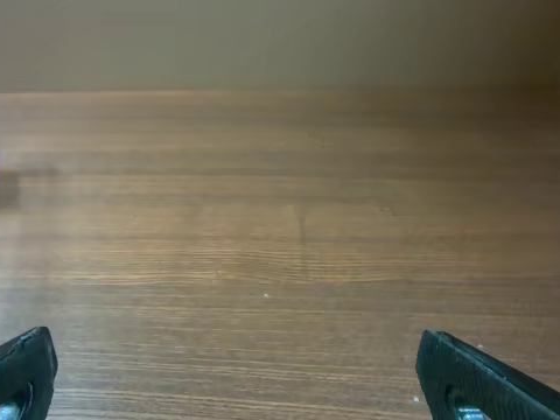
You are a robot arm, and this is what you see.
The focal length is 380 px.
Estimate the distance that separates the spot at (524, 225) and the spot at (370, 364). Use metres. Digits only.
0.227
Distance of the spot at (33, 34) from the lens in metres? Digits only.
0.510
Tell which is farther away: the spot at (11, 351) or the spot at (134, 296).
spot at (134, 296)
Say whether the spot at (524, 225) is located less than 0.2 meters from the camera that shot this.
no
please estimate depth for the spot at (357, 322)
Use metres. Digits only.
0.282
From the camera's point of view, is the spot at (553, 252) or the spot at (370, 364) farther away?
spot at (553, 252)
